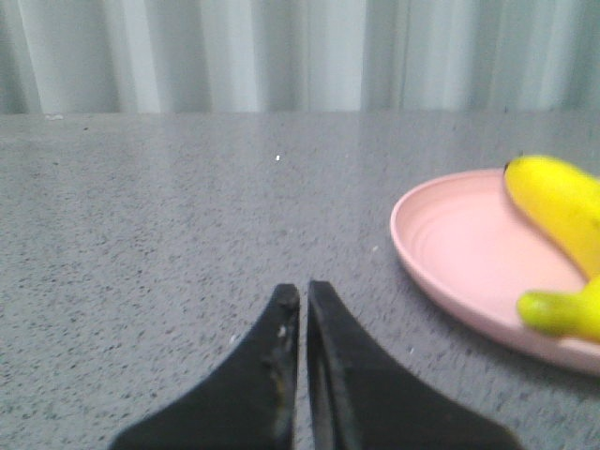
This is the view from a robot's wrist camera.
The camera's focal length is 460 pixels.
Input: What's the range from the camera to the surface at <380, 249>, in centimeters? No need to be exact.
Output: About 31 centimetres from the camera.
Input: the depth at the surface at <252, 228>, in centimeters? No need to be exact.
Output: Roughly 34 centimetres from the viewpoint.
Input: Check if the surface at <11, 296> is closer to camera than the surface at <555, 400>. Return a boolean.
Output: false
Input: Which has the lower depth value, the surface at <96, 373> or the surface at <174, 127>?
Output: That would be the surface at <96, 373>.
